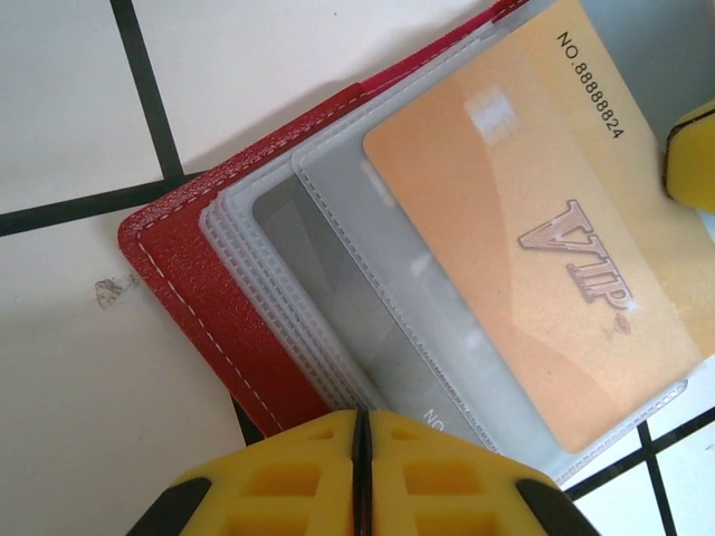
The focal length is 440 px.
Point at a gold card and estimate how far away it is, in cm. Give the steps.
Location: (522, 166)
Endpoints: (464, 67), (675, 381)
Size in pixels = sqrt((675 - 464)**2 + (381 - 67)**2) = 378 px
Actual size ~ 8.7 cm
Distance = focal length * actual size / size in pixels = 440 * 8.7 / 378 = 10.1 cm
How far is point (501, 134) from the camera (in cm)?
9.3
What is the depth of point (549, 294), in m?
0.096
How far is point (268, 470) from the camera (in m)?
0.069
